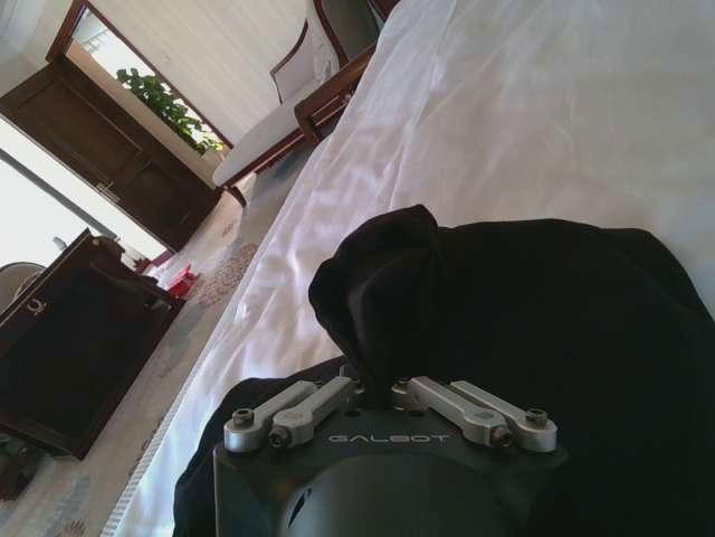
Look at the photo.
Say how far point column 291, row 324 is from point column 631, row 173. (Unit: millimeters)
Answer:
311 millimeters
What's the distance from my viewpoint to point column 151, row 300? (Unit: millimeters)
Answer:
3288 millimeters
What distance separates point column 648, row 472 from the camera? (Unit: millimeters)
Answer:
158 millimeters
